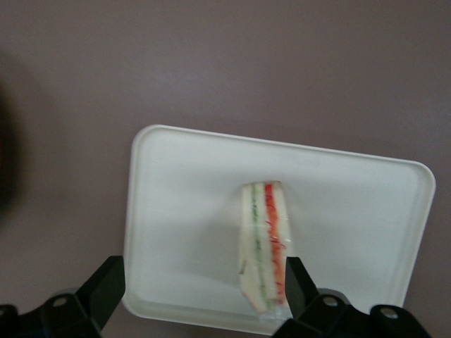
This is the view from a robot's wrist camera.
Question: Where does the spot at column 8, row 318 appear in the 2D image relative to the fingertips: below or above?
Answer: The spot at column 8, row 318 appears below the fingertips in the 2D image.

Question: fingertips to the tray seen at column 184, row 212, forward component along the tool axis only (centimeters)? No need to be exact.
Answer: The tray seen at column 184, row 212 is 19 centimeters ahead.

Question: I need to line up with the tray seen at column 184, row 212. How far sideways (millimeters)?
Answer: I'd say 43 millimeters to the left.

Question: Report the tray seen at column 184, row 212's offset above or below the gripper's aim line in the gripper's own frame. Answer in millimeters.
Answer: Shift 32 millimeters down.

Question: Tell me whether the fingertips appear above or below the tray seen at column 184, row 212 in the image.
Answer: In the image, the fingertips are below the tray seen at column 184, row 212.

